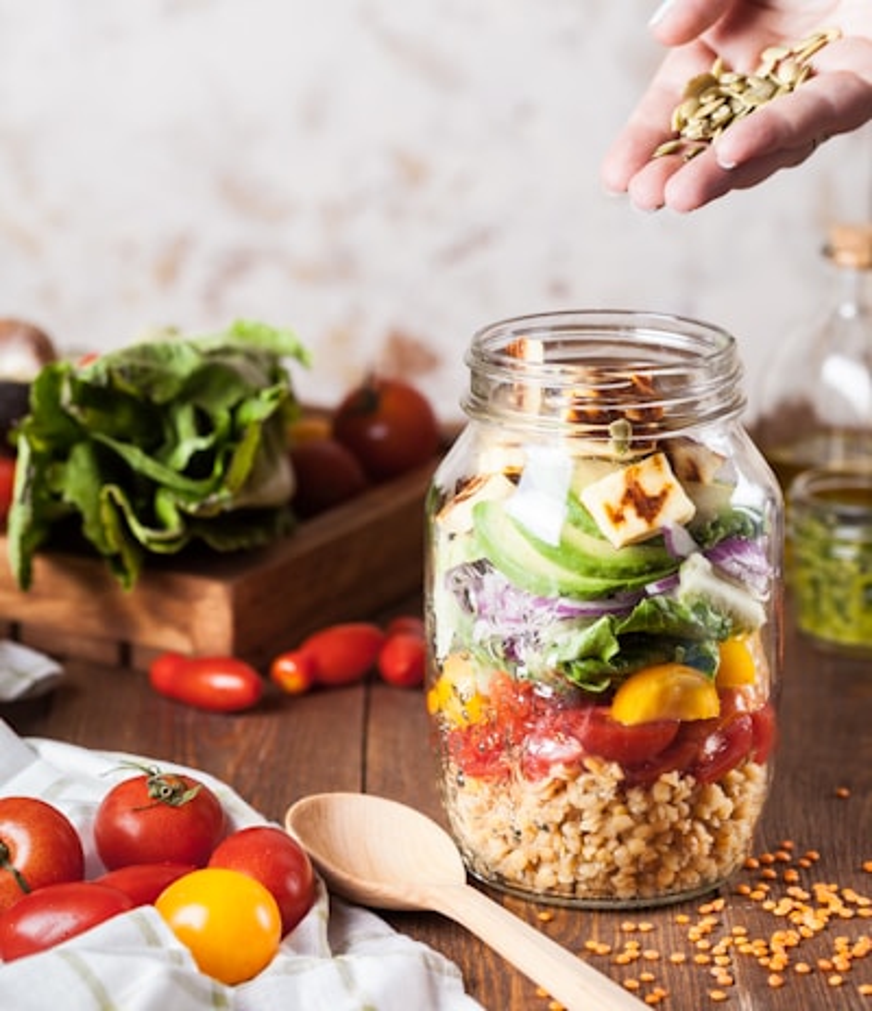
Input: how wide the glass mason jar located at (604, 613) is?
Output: 10.3 cm.
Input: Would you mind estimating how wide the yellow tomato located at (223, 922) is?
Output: 3.4 cm.
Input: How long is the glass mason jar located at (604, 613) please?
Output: 17.3 cm.
